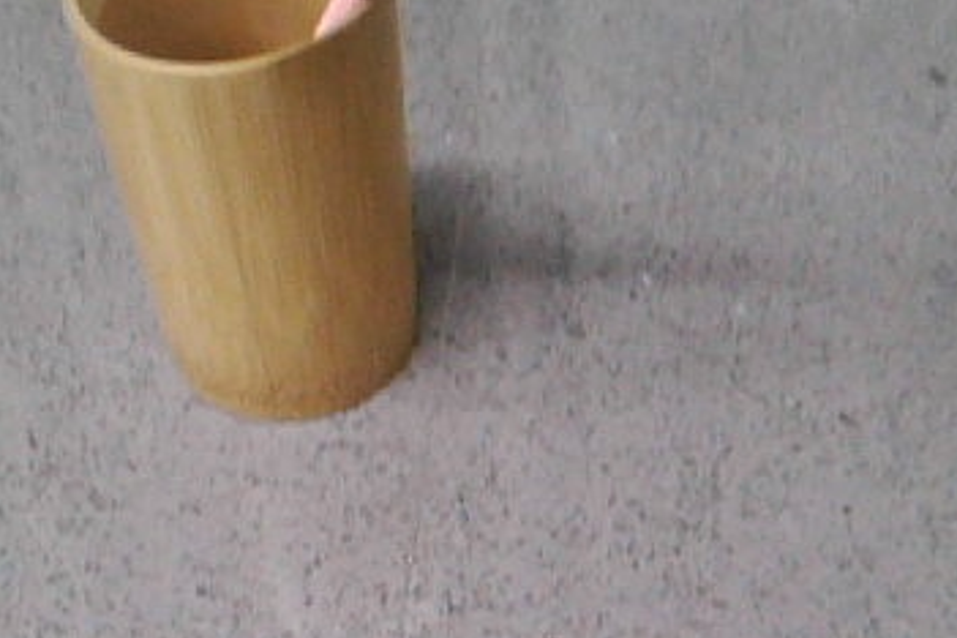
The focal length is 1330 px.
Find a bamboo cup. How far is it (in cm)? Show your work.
Position in the image: (254, 137)
Opposite edges: (120, 190), (403, 107)
Size in the image = sqrt((403 - 120)**2 + (190 - 107)**2) = 295 px
True size ~ 7.5 cm
Distance = focal length * true size / size in the image = 1330 * 7.5 / 295 = 33.8 cm
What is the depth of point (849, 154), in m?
0.466
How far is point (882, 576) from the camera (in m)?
0.360
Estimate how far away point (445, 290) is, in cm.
43.5
